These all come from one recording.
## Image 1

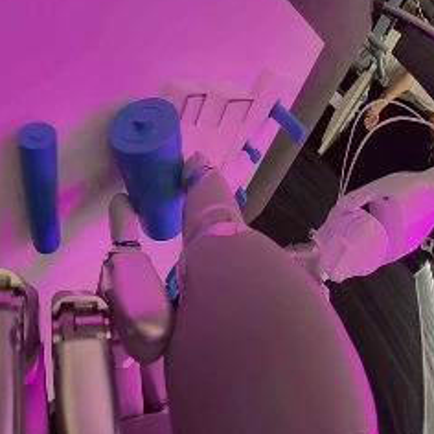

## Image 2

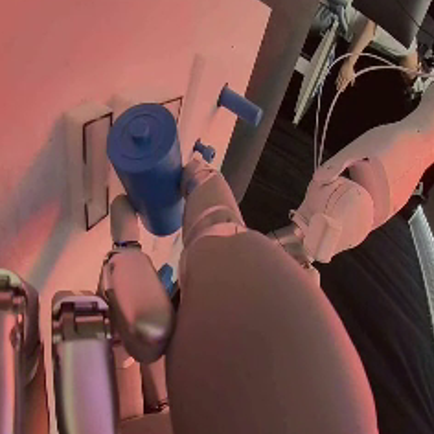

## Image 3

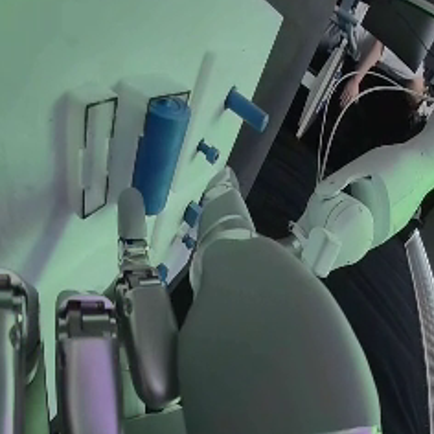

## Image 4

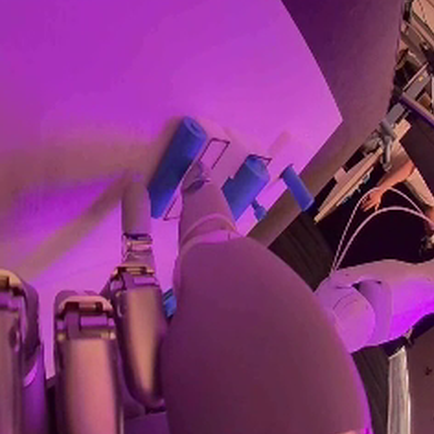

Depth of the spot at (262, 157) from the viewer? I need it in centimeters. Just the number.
17.2

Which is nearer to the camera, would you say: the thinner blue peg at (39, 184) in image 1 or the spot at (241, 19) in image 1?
thinner blue peg at (39, 184) in image 1

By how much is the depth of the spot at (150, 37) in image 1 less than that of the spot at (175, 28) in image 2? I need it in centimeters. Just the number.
4.1

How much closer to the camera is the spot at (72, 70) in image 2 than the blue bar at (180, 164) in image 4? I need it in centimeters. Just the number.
3.6

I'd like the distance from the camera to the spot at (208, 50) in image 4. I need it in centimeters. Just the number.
10.3

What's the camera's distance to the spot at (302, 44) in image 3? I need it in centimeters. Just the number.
44.1

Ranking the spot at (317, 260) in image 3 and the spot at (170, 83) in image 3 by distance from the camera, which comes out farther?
spot at (317, 260) in image 3

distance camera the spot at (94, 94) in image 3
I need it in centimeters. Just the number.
9.8

